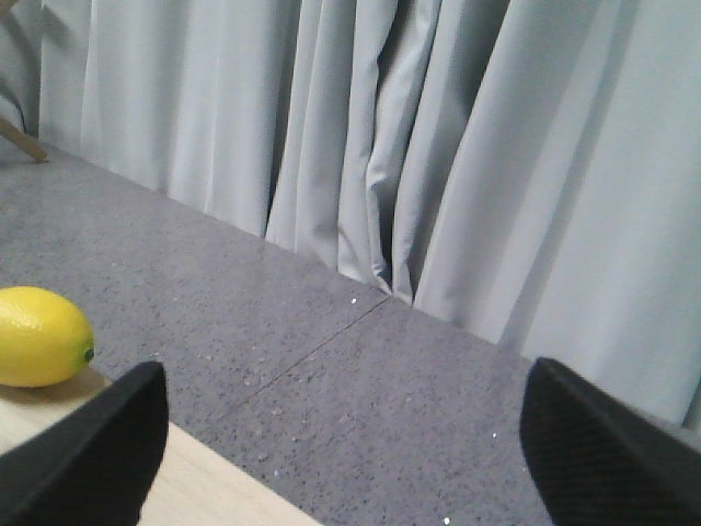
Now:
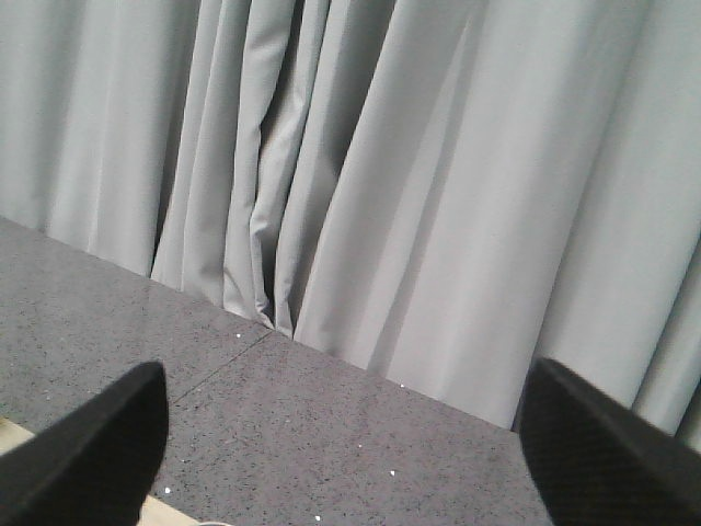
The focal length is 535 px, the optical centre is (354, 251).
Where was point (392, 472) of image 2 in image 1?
hidden
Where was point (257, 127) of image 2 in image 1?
[375, 61]
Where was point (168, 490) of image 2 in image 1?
[277, 472]
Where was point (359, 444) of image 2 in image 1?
[493, 432]
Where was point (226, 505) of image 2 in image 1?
[340, 496]
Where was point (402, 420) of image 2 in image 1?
hidden
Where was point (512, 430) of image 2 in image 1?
[684, 425]
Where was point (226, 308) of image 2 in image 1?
[340, 271]
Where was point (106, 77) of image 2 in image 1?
[216, 24]
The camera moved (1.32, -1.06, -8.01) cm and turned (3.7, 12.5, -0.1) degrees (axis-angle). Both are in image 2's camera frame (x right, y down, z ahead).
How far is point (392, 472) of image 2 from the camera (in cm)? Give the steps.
Same point in image 1: hidden, so can't triangulate
Depth by eye: about 50.6 cm
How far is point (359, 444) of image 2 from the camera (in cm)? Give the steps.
Same point in image 1: (493, 432)
Lens distortion: small
With the camera's turn undone = (493, 432) rotated by (-3.7, -12.5, 0.1) degrees = (375, 465)
Parallax in y = 465 - 444 = 21 px
Pixels from centre = 465 - 251 = 214 px
Depth = (focal length * move down - pixels from centre * move ahead) / parallax = (535 * (-1.06) - 214 * (-8.01)) / 21 = (-567.1 - (-1714.14)) / 21 = 1147.04 / 21 = 54.6 cm
